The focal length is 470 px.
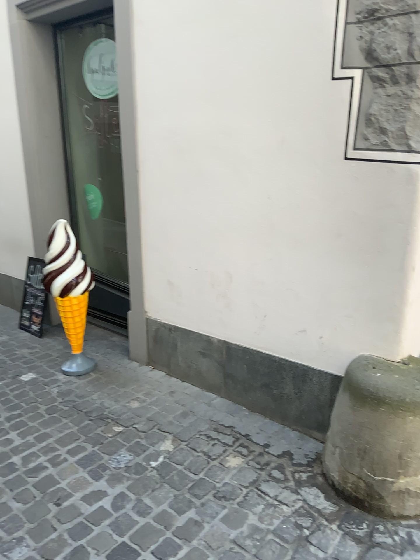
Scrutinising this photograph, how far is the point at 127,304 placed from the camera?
11.2 ft

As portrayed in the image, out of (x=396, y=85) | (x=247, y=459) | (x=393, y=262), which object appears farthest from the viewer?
(x=247, y=459)

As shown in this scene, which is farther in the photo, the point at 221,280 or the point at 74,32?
the point at 74,32

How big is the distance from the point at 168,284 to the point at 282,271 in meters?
0.80

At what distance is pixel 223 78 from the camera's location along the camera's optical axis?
2.04 m

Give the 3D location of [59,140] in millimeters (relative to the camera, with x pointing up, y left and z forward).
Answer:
(1045, 1146, 3523)

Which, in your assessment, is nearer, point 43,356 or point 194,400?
point 194,400

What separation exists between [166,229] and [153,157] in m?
0.39

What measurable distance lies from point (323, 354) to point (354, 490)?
0.53 metres

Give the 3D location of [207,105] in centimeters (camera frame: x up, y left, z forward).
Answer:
(79, 1, 213)

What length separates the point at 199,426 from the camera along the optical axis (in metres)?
2.25

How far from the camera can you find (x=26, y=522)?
174 cm

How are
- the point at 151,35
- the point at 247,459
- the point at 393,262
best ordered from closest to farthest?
the point at 393,262
the point at 247,459
the point at 151,35

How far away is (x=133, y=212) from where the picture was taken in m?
2.68

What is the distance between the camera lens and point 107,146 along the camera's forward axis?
156 inches

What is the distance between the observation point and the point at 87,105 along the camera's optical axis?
3.48 meters

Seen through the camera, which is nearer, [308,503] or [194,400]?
[308,503]

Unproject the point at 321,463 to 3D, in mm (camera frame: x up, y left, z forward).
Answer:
(-759, -453, 1909)

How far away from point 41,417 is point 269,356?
4.05 ft

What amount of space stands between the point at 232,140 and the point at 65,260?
1.29 metres

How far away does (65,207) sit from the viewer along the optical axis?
12.2ft

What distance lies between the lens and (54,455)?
2.12 meters

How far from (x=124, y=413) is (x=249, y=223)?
1.17m
